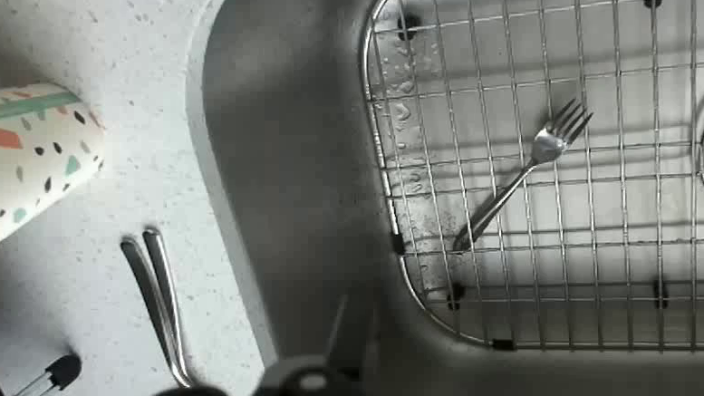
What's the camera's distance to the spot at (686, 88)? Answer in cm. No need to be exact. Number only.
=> 50
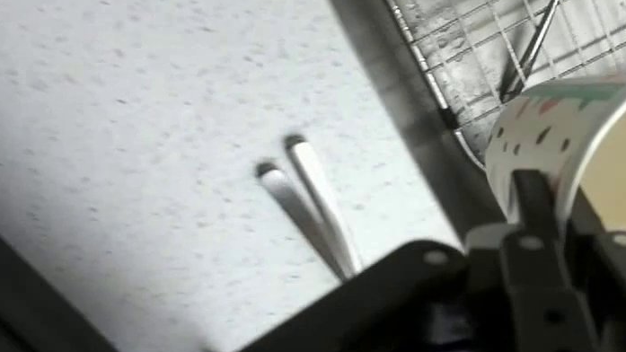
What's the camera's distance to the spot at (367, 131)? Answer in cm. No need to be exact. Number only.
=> 33
